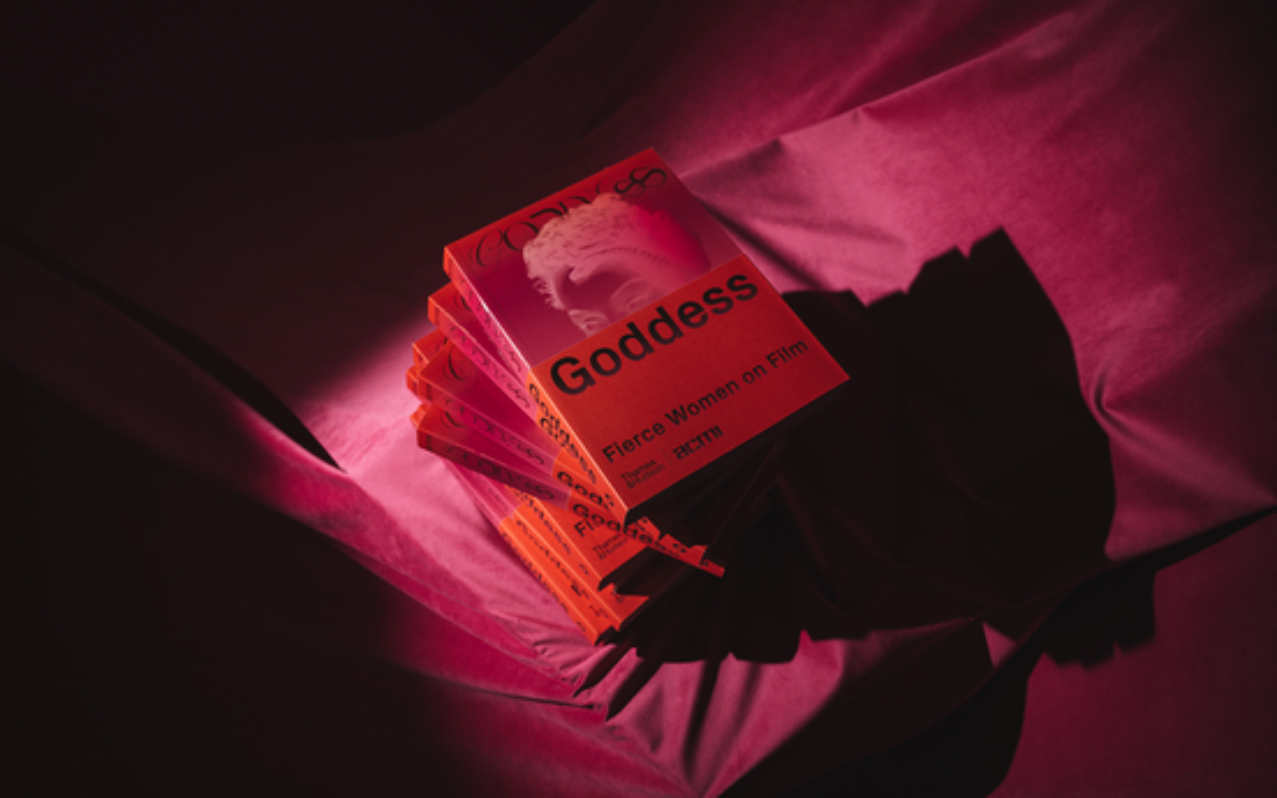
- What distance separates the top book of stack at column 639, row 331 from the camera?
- 50.7 cm from the camera.
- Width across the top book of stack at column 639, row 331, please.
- 17.7 cm, roughly.
